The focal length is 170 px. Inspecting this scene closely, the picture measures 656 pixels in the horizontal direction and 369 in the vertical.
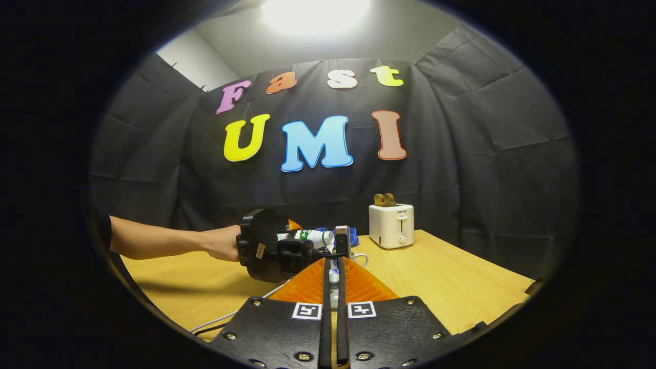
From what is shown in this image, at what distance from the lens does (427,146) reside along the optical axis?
2.376ft

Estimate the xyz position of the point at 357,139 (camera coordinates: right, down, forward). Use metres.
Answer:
(0.146, -0.282, 0.783)

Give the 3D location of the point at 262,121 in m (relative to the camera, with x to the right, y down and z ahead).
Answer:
(-0.399, -0.457, 0.838)

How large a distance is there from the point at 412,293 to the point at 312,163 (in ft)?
2.355

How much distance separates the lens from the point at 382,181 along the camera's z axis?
760mm

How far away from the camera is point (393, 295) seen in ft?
0.247

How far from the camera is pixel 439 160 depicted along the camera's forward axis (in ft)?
2.251

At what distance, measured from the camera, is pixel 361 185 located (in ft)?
2.502

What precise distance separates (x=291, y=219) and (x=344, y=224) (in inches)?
10.19

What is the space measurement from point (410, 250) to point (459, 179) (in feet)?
1.659

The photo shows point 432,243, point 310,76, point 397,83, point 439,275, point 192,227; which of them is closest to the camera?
point 439,275

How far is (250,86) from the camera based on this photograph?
3.080ft

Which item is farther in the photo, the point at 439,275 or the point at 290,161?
the point at 290,161

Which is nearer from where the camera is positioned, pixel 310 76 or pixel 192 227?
pixel 192 227

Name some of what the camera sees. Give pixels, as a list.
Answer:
- lid [333,275]
- bottle [310,237]

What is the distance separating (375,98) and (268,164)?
75.5 cm

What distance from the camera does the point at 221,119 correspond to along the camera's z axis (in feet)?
2.844

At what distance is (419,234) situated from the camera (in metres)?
0.617
